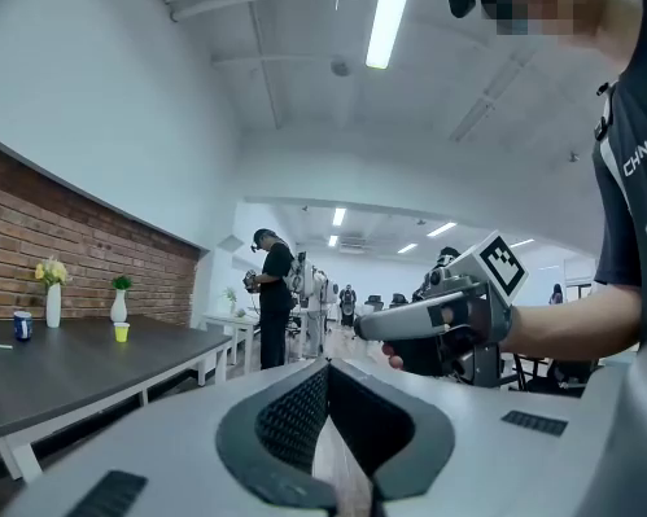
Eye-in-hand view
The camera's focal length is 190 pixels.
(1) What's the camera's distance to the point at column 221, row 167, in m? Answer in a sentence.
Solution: Relative to the camera, the point at column 221, row 167 sits at a depth of 2.017m.
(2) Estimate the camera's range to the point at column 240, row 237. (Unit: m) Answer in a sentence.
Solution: From where the picture was taken, the point at column 240, row 237 is about 2.258m away.
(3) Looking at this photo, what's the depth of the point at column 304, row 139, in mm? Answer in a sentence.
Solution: The range from the camera to the point at column 304, row 139 is 2356mm.
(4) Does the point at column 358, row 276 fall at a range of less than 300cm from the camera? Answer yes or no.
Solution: no
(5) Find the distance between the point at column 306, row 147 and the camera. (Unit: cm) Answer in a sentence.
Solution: The estimated depth of the point at column 306, row 147 from the camera is 233.0cm.
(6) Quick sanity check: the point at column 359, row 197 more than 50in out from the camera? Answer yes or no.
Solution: yes
